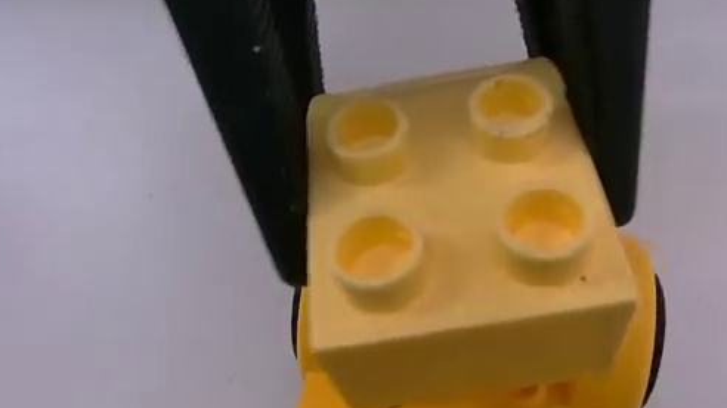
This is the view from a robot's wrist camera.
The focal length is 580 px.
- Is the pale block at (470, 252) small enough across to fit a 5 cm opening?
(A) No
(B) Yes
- (B)
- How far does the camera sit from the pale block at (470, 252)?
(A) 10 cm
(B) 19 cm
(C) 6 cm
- (C)
